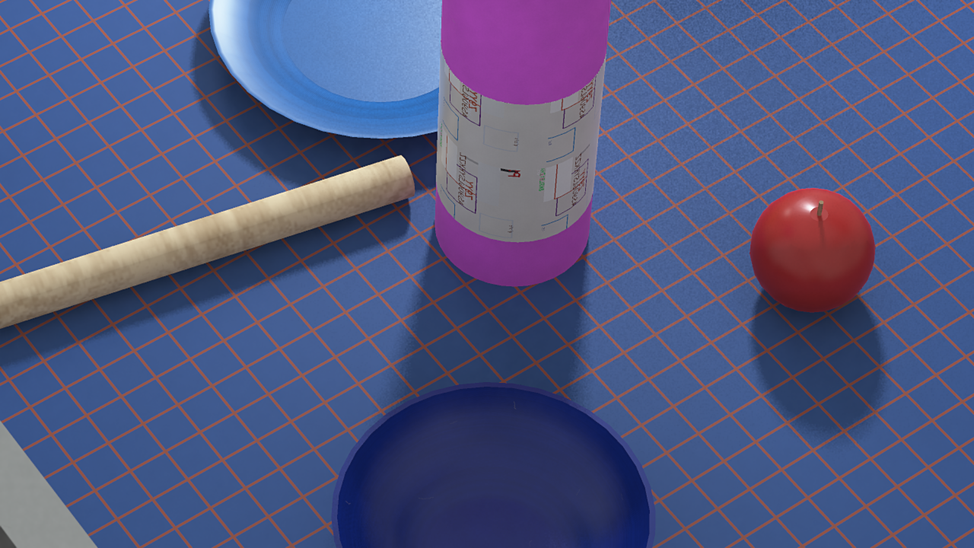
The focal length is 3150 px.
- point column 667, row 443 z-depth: 1.7 metres
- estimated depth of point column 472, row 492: 1.7 metres
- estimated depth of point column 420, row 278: 1.8 metres
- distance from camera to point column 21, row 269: 1.8 metres
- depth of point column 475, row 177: 1.7 metres
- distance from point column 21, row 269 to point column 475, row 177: 0.3 metres
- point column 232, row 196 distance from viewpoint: 1.8 metres
